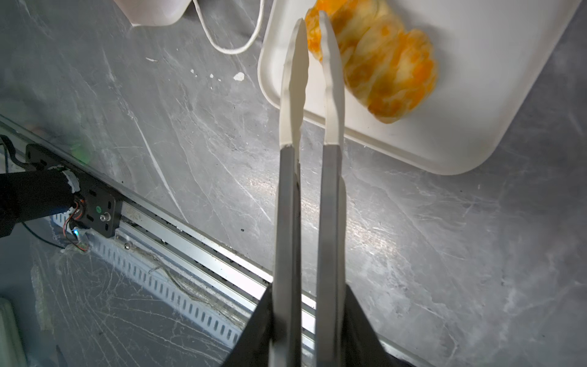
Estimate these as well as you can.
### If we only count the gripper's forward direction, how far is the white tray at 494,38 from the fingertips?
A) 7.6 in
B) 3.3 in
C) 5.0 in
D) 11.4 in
C

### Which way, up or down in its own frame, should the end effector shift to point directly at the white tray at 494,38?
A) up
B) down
A

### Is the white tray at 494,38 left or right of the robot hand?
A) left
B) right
B

